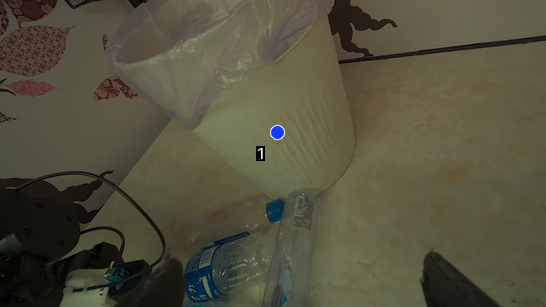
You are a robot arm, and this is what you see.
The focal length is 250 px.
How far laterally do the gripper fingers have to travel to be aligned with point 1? 2.7 cm left
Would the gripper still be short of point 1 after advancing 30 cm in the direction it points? no
